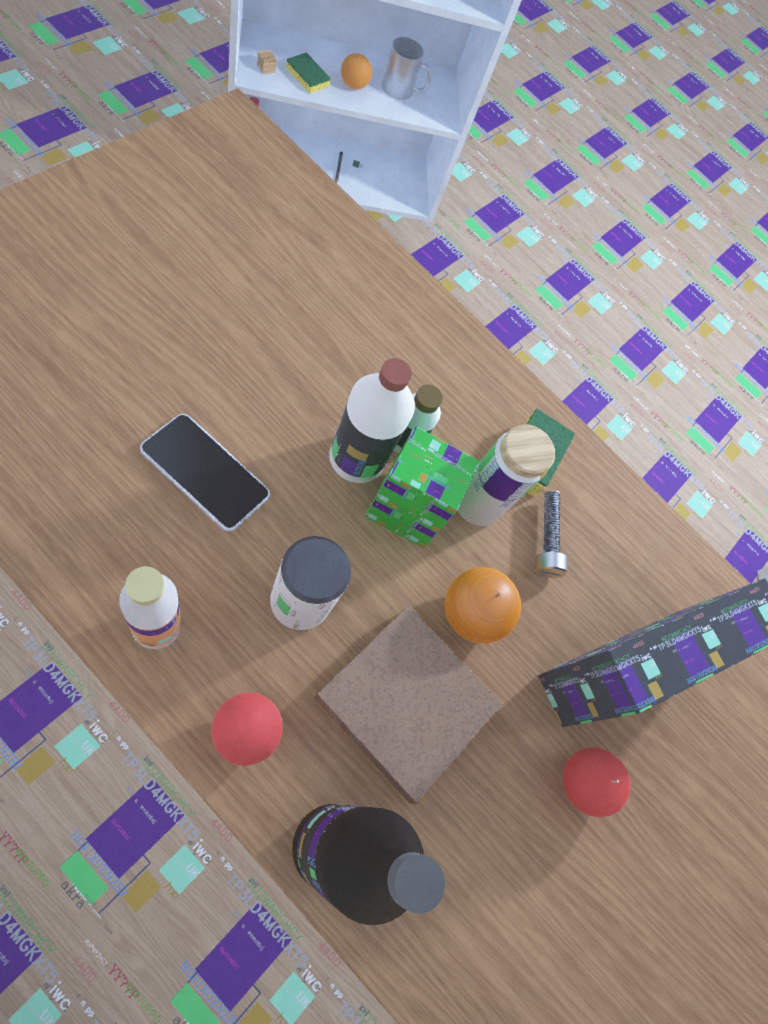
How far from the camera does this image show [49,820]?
1.21 meters

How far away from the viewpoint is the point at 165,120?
95.2cm

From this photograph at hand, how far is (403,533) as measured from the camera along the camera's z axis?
0.79 metres

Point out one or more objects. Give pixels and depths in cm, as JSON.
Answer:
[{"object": "can", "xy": [309, 582], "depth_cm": 62.7}]

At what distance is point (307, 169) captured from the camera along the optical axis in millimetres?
981

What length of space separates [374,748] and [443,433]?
395 millimetres

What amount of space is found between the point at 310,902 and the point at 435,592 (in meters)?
0.34

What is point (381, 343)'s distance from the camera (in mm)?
898

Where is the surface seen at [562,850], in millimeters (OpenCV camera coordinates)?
(186, 353, 712)

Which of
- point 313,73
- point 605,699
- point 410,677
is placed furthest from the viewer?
point 313,73

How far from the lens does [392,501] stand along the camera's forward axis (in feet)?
2.42

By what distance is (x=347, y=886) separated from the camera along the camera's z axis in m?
0.46

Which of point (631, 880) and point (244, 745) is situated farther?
point (631, 880)

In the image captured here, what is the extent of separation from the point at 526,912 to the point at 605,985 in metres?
0.10

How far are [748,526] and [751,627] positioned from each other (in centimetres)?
130.2

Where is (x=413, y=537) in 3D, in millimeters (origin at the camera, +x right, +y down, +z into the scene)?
(34, 29, 789)

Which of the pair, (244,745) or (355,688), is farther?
(355,688)

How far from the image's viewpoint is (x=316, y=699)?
0.70 m
